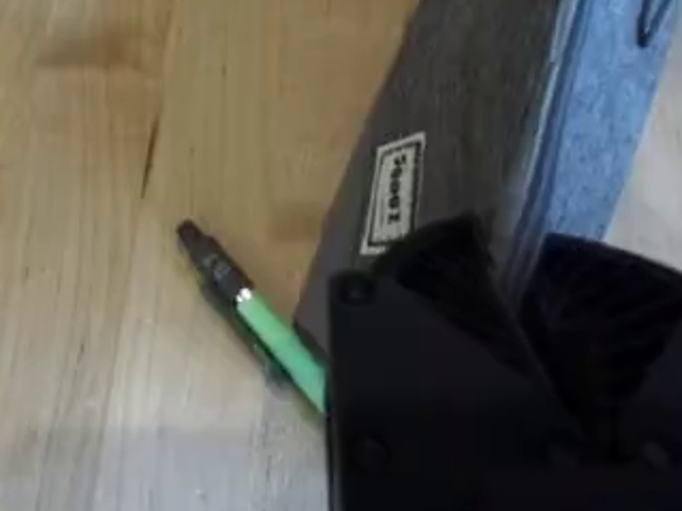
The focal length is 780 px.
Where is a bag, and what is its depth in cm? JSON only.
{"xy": [503, 127], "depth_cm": 20.1}
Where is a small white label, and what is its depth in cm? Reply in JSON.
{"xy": [390, 212], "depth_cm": 22.2}
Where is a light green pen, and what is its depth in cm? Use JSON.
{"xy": [227, 287], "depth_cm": 25.6}
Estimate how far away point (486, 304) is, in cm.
14.8
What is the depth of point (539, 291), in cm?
17.2
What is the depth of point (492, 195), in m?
0.195
